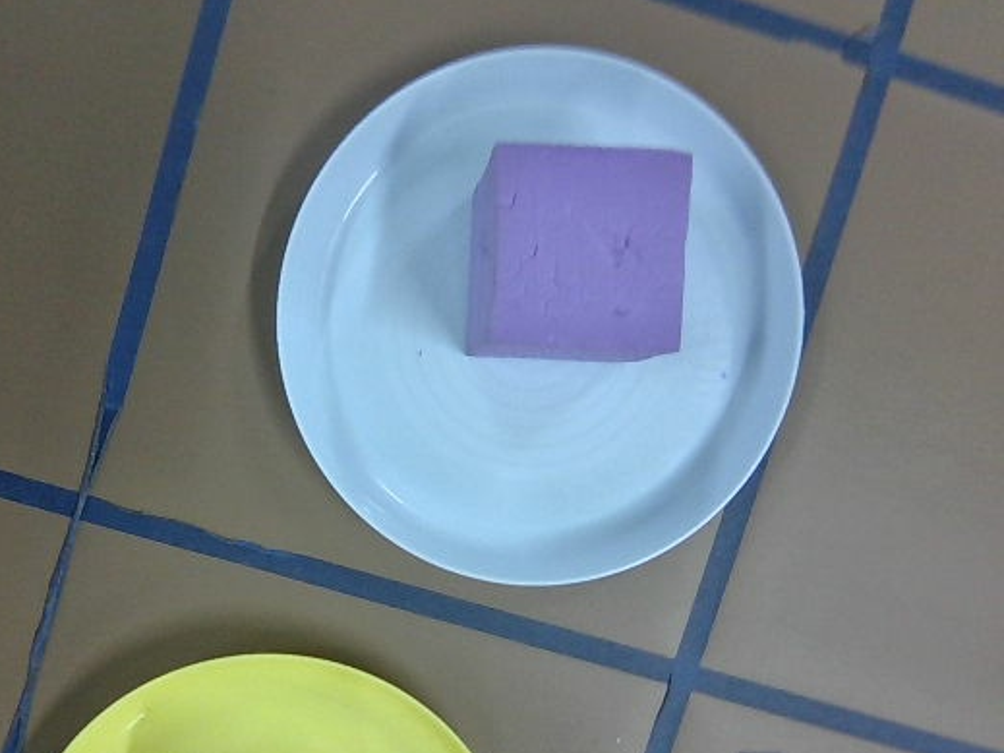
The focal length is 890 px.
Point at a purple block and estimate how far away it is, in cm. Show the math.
Location: (575, 225)
Opposite edges: (575, 359), (583, 148)
Span in pixels = sqrt((583 - 575)^2 + (359 - 148)^2) = 211 px
True span: about 6.6 cm
Depth = focal length * true span / span in pixels = 890 * 6.6 / 211 = 27.8 cm
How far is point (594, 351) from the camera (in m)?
0.291
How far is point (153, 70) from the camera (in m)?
0.341
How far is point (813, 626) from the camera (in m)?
0.372
